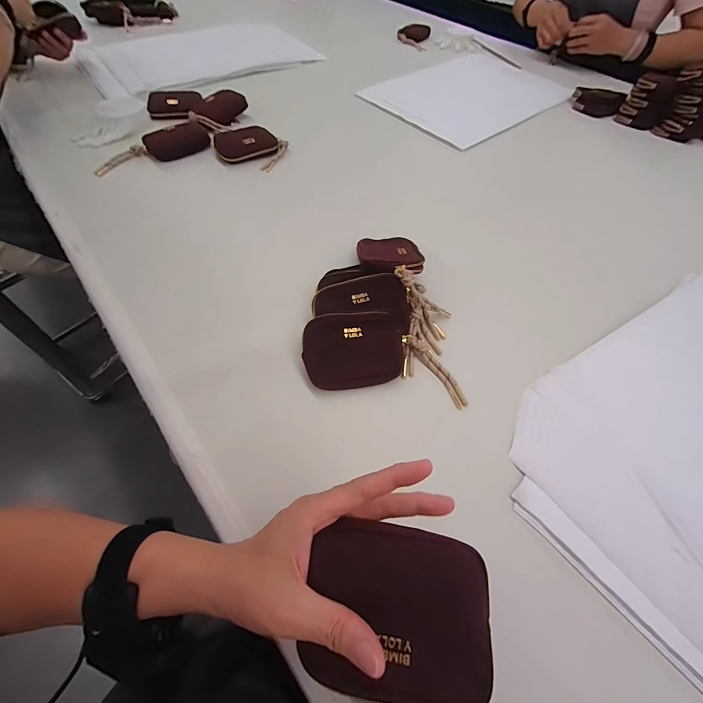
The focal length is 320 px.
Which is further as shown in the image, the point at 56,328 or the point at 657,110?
the point at 56,328

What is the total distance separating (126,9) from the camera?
3.423ft

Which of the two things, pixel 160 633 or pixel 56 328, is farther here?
pixel 56 328

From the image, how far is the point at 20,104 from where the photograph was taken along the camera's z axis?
2.250 ft

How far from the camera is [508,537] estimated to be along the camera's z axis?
310 mm

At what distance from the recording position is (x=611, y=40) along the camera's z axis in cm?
93.5

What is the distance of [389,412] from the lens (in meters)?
0.372

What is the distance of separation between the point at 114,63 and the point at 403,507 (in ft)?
3.913

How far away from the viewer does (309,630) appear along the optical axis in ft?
0.596

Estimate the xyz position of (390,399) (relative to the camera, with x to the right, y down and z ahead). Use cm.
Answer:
(4.6, 5.6, 38.0)

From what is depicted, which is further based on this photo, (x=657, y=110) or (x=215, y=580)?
(x=657, y=110)

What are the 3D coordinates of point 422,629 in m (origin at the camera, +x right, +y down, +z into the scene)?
(0.041, 0.162, 0.189)

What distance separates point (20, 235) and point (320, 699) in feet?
3.259

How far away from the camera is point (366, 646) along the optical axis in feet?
0.555

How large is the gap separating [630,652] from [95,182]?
94.3 centimetres

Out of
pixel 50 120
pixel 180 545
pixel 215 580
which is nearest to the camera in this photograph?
pixel 215 580

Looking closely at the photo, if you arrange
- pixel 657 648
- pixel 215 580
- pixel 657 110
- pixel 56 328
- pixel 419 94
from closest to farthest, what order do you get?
pixel 215 580 → pixel 657 648 → pixel 657 110 → pixel 419 94 → pixel 56 328

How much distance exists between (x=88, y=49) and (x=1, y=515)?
118.7 centimetres

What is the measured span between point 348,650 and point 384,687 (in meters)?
0.034

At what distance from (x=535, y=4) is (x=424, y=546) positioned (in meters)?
1.597

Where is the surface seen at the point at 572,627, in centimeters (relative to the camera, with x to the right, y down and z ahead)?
(19.7, 24.6, 28.9)

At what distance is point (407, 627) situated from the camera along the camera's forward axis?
0.189 meters

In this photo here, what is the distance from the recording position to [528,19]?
42.48 inches
